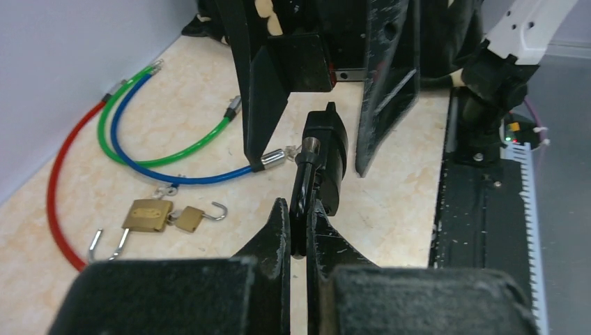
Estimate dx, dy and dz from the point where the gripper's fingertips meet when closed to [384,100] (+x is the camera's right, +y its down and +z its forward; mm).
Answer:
(50, -59, 30)

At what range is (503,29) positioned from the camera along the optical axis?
1.323ft

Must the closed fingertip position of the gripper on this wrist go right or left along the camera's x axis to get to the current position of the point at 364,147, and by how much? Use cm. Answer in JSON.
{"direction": "right", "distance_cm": 3.6}

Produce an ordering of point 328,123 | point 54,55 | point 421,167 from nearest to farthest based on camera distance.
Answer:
point 328,123
point 421,167
point 54,55

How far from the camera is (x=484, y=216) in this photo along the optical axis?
435 mm

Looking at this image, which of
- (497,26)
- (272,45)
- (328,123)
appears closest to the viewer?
(328,123)

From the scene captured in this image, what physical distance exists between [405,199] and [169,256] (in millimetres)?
368

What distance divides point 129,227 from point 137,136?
0.22m

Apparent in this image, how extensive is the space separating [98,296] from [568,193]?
23.28 inches

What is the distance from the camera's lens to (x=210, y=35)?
80.0 cm

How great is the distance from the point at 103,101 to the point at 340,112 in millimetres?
534

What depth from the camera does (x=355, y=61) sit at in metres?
0.22

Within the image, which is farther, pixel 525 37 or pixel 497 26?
pixel 497 26

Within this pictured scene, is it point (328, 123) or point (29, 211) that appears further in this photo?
point (29, 211)

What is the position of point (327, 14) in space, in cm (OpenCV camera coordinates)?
(1.8, -9.7, 19.1)

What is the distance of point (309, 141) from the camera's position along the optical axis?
0.584 feet

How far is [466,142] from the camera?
1.659 feet

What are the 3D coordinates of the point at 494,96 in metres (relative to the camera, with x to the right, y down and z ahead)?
(0.283, -0.103, 0.434)

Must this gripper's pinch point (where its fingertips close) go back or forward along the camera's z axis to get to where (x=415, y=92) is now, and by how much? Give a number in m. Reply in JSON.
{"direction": "forward", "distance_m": 0.055}

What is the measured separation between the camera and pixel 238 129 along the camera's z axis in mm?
591

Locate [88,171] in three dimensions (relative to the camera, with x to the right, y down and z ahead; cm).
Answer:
(-39.5, 0.7, 55.7)

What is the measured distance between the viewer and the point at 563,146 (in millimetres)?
497

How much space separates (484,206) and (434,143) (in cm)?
13.7

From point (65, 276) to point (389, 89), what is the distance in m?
0.52

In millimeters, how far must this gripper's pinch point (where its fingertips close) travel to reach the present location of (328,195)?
36

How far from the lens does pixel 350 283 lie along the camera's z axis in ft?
0.11

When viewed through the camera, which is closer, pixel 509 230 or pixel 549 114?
pixel 509 230
